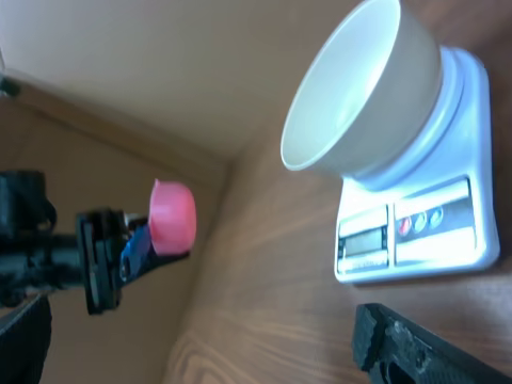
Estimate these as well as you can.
Question: fingertips to the small white digital scale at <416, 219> under 20 inches? Yes or no?
Answer: yes

Question: How far ahead of the fingertips, in the direction they point, is the pink scoop? No need to be exact.
Answer: Close to 8 inches.

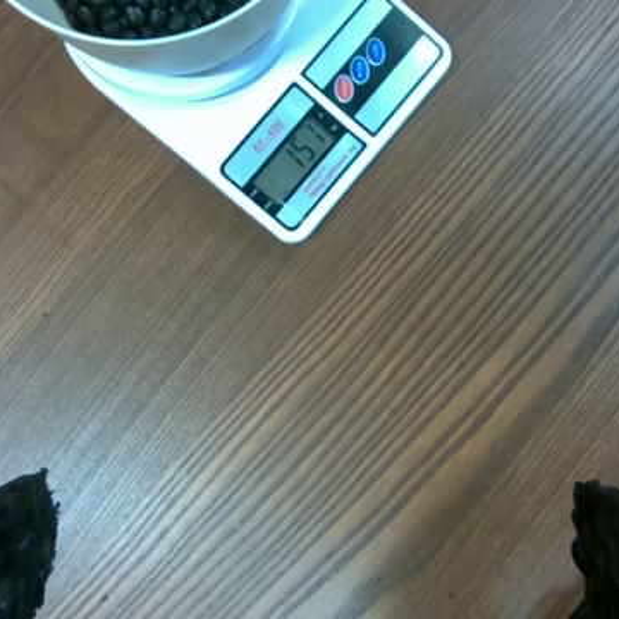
Question: fingertips to the scale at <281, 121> under 5.3 inches? Yes or no?
Answer: no

Question: How far ahead of the fingertips, in the direction they point, is the white bowl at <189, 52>? No need to be exact.
Answer: Close to 8 inches.

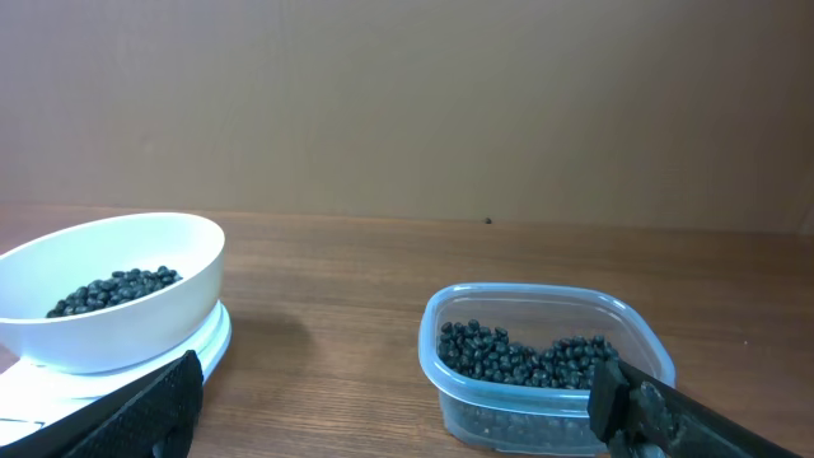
Question: fingertips to the bowl at <106, 339> under 4.5 inches? Yes or no?
Answer: no

Question: How far ahead of the fingertips, in the direction they point, is the scale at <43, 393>? No need to be exact.
Answer: Close to 6 inches.

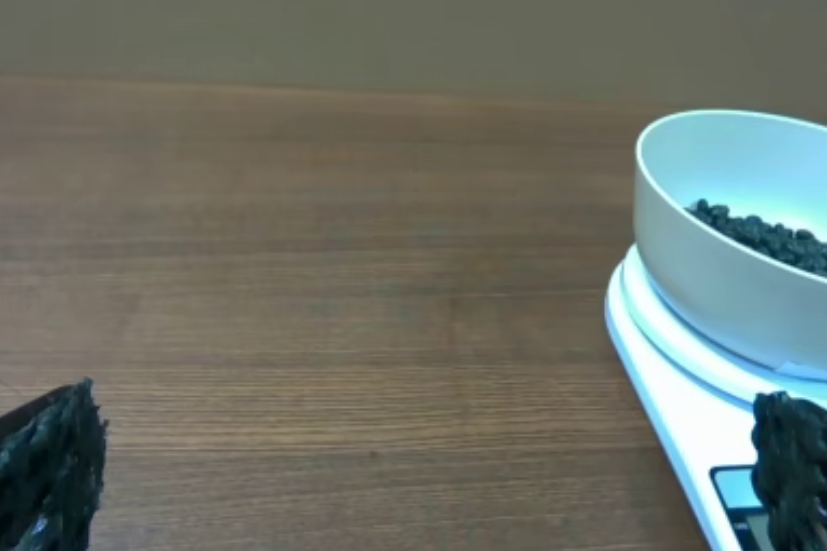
Question: fingertips to the white bowl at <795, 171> under 24 inches? Yes or no?
Answer: yes

Question: How far ahead of the fingertips, in the direction they point, is the scale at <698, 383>? No need to be exact.
Answer: Close to 7 inches.

